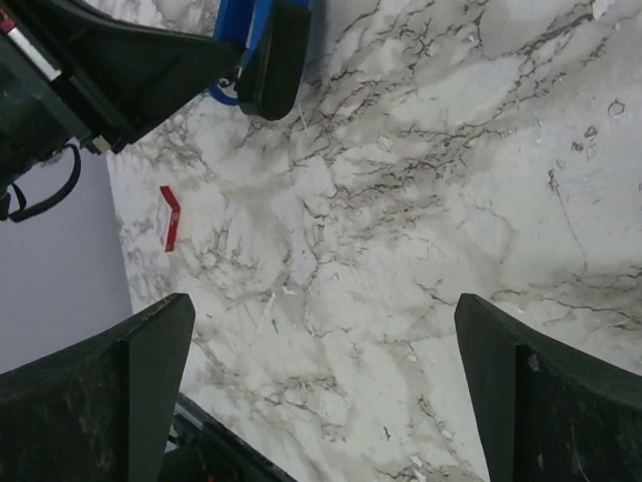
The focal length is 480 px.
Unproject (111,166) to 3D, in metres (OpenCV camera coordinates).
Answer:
(-0.315, -0.113, 0.737)

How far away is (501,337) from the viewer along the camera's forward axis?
10.6cm

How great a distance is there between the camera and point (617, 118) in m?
0.17

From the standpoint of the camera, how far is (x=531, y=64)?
7.56 inches

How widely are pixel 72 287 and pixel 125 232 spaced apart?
133 mm

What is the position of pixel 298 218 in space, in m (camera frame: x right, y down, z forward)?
(-0.016, -0.016, 0.348)

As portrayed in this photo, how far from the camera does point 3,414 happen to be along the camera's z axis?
0.07 m

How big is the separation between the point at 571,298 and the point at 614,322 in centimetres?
1.9

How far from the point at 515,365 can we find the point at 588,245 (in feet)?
0.37

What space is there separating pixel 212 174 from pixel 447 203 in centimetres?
27.3

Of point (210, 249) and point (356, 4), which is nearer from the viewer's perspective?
point (356, 4)

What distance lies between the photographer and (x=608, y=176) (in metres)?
0.17

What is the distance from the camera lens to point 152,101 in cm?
29.7

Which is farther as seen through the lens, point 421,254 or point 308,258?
point 308,258

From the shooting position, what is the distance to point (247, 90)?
28.1 cm

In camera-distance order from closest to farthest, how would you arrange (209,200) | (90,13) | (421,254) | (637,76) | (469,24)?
(637,76) → (469,24) → (421,254) → (90,13) → (209,200)

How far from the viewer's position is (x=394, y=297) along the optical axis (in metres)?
0.28

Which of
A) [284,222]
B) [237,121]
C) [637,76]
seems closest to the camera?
[637,76]

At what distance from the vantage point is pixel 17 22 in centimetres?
25.2

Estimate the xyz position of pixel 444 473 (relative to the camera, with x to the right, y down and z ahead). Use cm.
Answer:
(7.1, 13.4, 27.2)

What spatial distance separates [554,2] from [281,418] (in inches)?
14.61

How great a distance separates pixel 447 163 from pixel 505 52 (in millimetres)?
57
